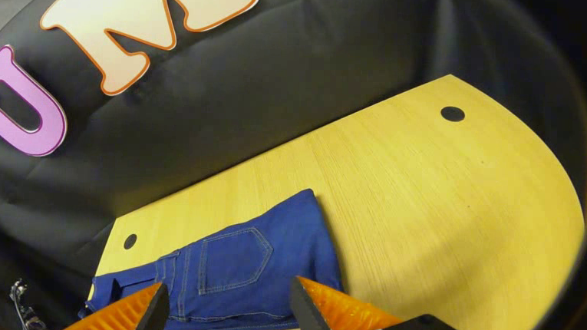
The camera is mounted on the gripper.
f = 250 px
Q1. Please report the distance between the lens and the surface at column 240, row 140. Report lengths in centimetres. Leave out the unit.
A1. 55.6

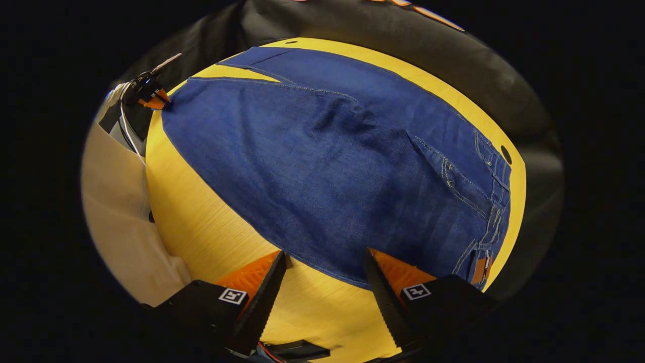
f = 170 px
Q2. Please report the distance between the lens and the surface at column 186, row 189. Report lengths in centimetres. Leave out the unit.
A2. 16.5

